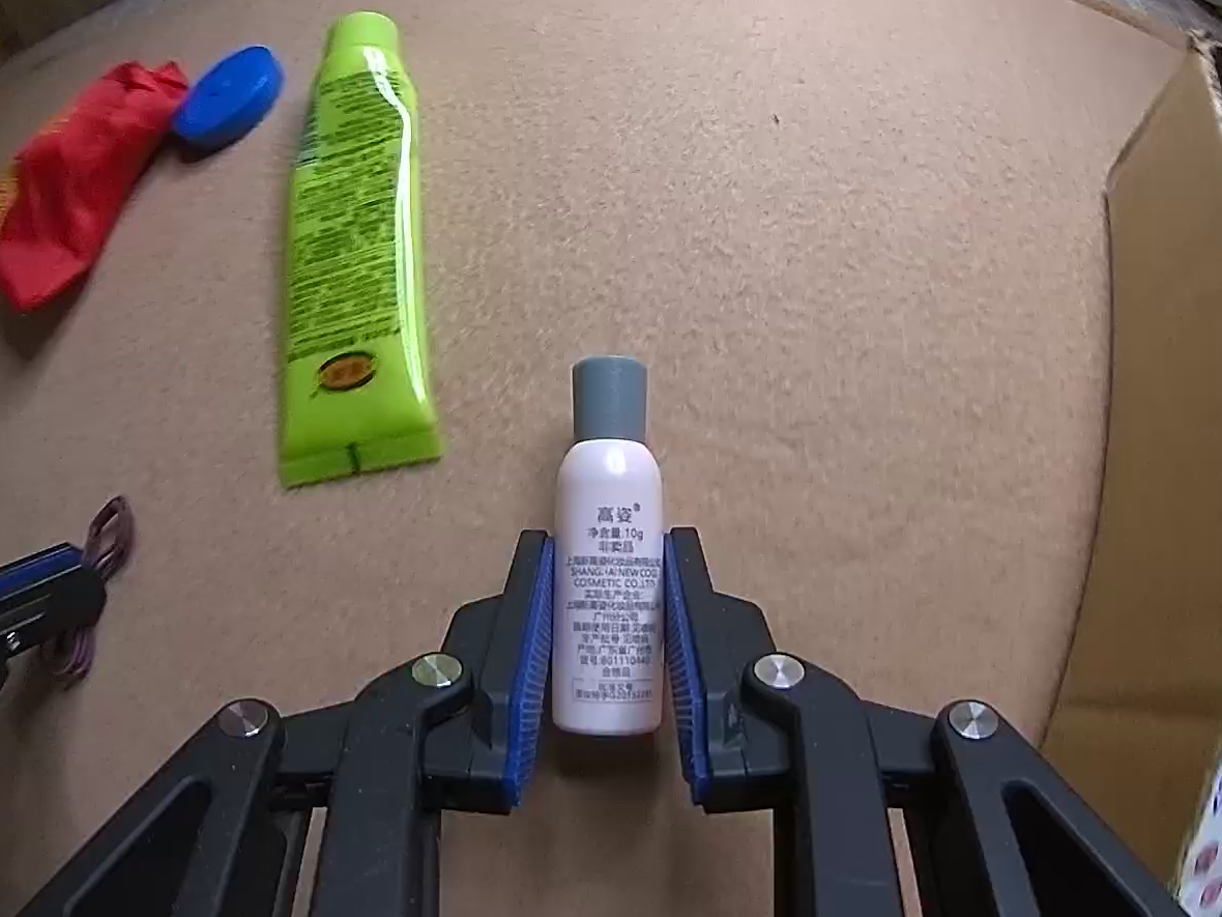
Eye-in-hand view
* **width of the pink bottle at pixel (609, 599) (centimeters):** 2
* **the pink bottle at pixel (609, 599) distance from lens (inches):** 4
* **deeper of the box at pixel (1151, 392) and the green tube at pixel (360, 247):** green tube
